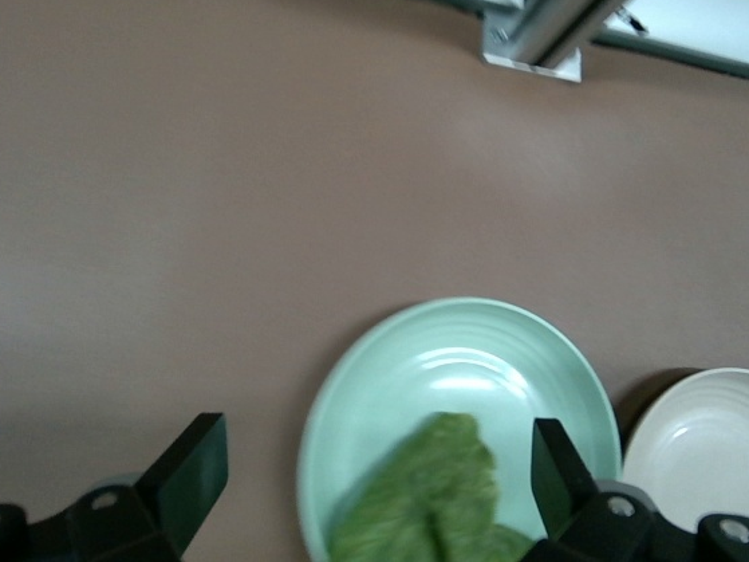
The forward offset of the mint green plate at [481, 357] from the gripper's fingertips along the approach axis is 16.7 cm.
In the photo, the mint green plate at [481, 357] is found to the right of the gripper.
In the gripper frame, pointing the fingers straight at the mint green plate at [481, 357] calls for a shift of 5.4 cm to the right and 2.4 cm down.
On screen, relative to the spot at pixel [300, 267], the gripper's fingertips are lower.
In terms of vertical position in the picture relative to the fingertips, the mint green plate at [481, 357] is further up.
